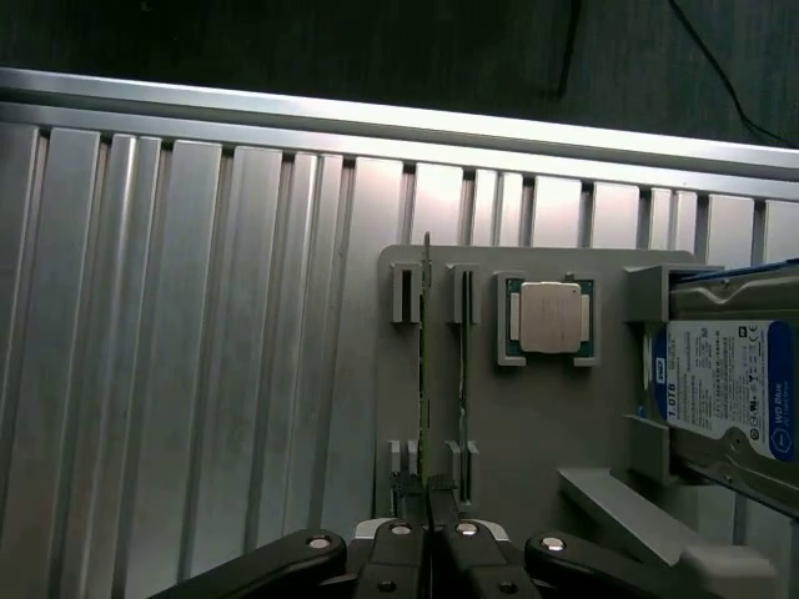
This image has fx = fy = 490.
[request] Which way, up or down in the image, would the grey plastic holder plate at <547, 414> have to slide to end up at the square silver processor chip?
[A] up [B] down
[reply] [A] up
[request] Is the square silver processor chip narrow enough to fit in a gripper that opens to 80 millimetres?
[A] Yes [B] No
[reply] [A] Yes
